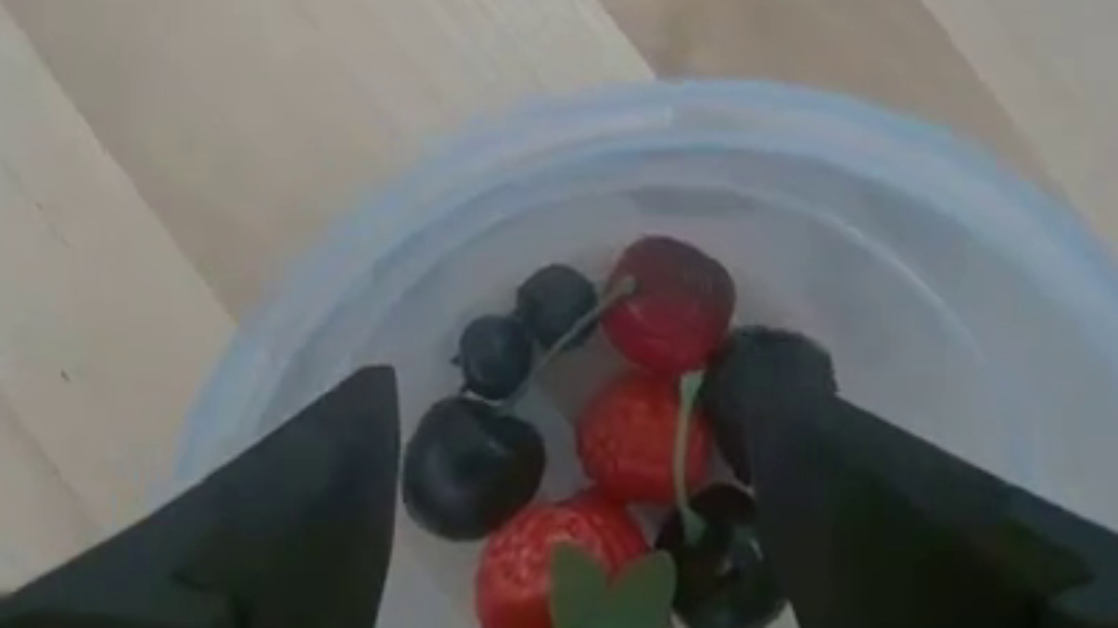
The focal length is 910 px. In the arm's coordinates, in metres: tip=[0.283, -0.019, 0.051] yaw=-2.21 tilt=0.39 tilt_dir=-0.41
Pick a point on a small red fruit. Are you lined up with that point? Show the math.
Small red fruit: at (627, 432)
Where the gripper would land: (591, 376)
Offset right in the image ≈ 0.006 m
Offset up in the image ≈ -0.008 m
Image right, in the arm's axes = (cos(yaw), sin(yaw)) = (cos(-2.21), sin(-2.21)) = (-0.597, -0.803)
Image up, in the arm's axes = (-sin(yaw), cos(yaw)) = (0.803, -0.597)
Move = offset right * image right + offset up * image up = 0.006 * (-0.597, -0.803) + (-0.008) * (0.803, -0.597) = (-0.010, 0.000) m
Goal = tip + move = (0.283, -0.019) + (-0.010, 0.000) = (0.273, -0.019) m
Length of the move = sqrt((-0.010)^2 + 0.000^2) = 0.010 m
Lined up (within 0.02 m)? 0.010 < 0.02, so yes
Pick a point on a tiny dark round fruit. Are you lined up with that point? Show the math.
Tiny dark round fruit: at (471, 465)
Where the gripper would land: (591, 376)
Offset right in the image ≈ -0.019 m
Offset up in the image ≈ -0.013 m
Image right, in the arm's axes = (cos(yaw), sin(yaw)) = (cos(-2.21), sin(-2.21)) = (-0.597, -0.803)
Image up, in the arm's axes = (-sin(yaw), cos(yaw)) = (0.803, -0.597)
Move = offset right * image right + offset up * image up = -0.019 * (-0.597, -0.803) + (-0.013) * (0.803, -0.597) = (0.001, 0.023) m
Goal = tip + move = (0.283, -0.019) + (0.001, 0.023) = (0.284, 0.004) m
Length of the move = sqrt(0.001^2 + 0.023^2) = 0.023 m
Lined up (within 0.02 m)? 0.023 >= 0.02, so no
